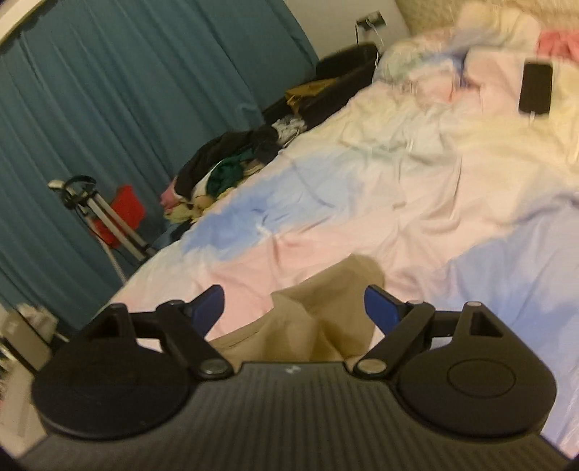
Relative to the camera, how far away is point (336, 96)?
1.199m

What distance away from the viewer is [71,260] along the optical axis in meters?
1.457

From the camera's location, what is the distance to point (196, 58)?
1473 mm

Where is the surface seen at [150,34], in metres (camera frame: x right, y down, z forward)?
(-0.944, -1.250, 1.276)

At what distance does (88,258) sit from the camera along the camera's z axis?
59.94 inches

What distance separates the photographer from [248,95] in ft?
5.554

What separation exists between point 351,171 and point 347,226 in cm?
15.2

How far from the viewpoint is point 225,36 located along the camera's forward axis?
58.71 inches

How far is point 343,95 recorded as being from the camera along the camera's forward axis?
1.205 metres

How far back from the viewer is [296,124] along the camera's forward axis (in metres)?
1.541

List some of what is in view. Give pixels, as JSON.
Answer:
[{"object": "tan garment", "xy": [307, 322]}, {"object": "flat black phone", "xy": [535, 89]}]

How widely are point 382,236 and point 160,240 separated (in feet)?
4.814

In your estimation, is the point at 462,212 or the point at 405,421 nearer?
the point at 405,421

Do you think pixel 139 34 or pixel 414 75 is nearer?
pixel 414 75

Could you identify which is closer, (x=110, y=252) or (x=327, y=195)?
(x=327, y=195)

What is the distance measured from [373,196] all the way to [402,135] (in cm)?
18.5

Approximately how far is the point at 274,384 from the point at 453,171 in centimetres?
39.8

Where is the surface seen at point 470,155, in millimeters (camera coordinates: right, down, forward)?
(278, -106, 343)
